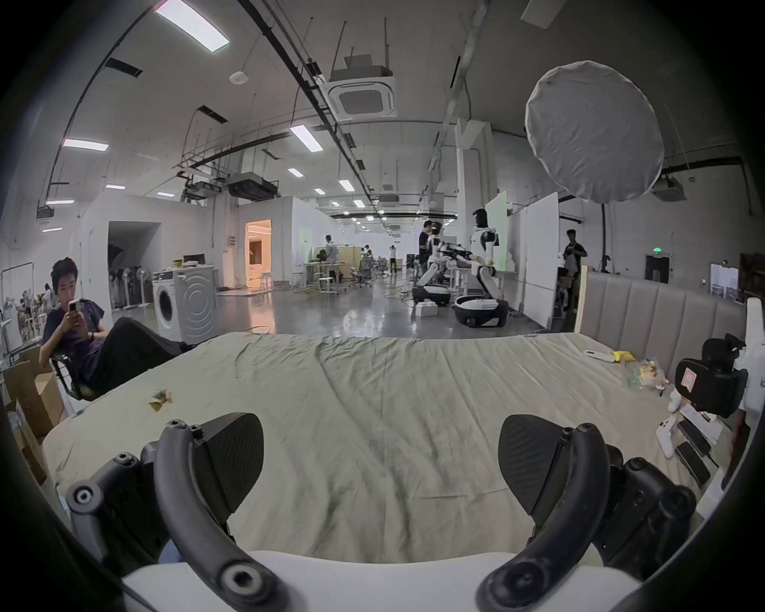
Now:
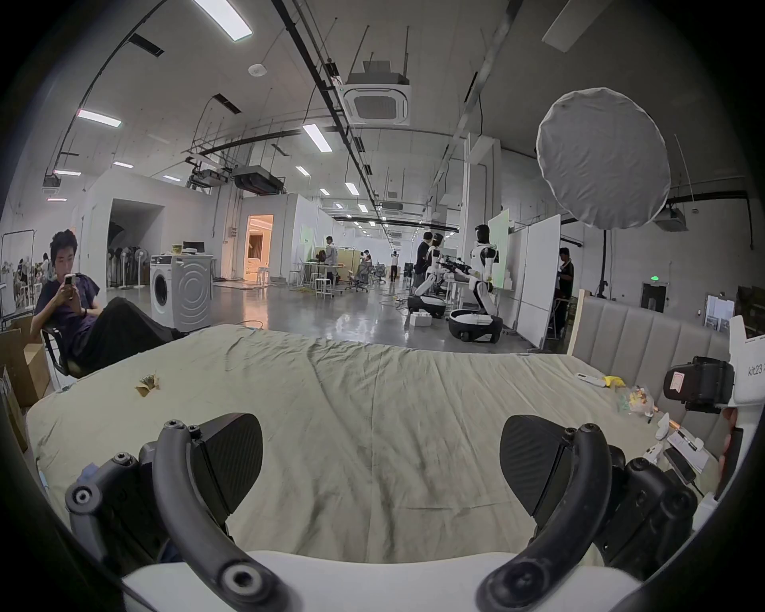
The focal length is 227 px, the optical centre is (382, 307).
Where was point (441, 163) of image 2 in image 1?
[433, 151]
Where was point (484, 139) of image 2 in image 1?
[474, 123]
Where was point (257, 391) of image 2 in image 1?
[267, 394]
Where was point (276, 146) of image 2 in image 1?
[266, 150]
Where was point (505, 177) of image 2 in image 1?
[498, 160]
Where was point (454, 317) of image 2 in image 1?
[460, 304]
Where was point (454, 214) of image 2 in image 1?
[451, 201]
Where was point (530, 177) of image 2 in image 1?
[524, 157]
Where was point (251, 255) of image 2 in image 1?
[252, 261]
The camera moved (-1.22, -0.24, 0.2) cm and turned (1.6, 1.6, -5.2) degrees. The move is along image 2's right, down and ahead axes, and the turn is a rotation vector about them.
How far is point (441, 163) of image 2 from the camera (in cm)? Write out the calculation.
Match in image 1: (433, 151)
Lens distortion: too large to triangulate
Estimated depth ≈ 605.0 cm
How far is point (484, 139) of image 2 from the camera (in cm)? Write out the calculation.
Match in image 1: (474, 123)
Lens distortion: too large to triangulate
Estimated depth ≈ 315.8 cm
